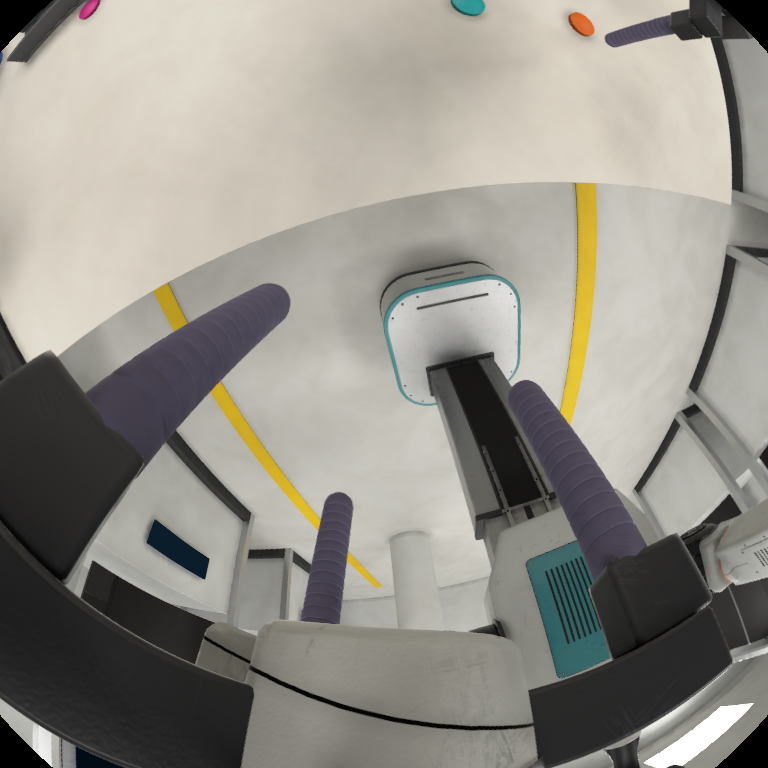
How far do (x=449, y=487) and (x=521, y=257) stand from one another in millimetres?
1576

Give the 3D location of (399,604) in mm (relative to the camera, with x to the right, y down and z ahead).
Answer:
(121, 1724, 1958)

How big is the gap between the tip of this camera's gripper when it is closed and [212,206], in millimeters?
288

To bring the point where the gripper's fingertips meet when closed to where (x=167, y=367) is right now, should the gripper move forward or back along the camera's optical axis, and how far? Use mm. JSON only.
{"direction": "back", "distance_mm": 94}

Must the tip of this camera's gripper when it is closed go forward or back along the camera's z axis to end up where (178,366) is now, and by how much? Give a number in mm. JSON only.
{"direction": "back", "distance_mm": 92}

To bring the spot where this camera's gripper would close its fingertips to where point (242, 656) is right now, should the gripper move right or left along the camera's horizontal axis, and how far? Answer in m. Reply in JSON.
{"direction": "left", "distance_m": 0.025}

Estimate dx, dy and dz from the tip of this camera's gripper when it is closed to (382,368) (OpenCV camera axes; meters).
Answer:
(-0.005, -0.083, 1.271)

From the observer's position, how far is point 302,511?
2108mm

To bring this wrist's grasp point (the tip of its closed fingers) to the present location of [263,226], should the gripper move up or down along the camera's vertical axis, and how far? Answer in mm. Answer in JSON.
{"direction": "up", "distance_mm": 175}

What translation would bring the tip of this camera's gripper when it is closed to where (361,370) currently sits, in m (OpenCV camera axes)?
(-0.102, -0.074, 1.268)

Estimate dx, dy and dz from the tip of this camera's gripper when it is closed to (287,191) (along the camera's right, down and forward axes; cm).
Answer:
(-9.4, -20.3, 11.2)

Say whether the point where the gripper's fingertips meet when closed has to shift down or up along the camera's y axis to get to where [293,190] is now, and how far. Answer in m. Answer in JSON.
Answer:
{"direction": "up", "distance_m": 0.204}

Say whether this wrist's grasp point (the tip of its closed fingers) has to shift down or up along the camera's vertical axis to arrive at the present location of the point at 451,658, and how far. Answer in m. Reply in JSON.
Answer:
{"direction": "down", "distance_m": 0.025}

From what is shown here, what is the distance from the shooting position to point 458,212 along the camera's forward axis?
1010 millimetres

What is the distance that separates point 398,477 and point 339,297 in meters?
1.24

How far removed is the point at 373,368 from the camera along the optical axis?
4.618ft

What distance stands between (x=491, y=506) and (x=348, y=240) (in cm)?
99.6

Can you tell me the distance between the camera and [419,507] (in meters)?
2.19

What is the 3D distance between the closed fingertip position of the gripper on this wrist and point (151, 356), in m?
0.10

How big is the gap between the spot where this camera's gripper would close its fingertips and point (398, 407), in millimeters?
1427
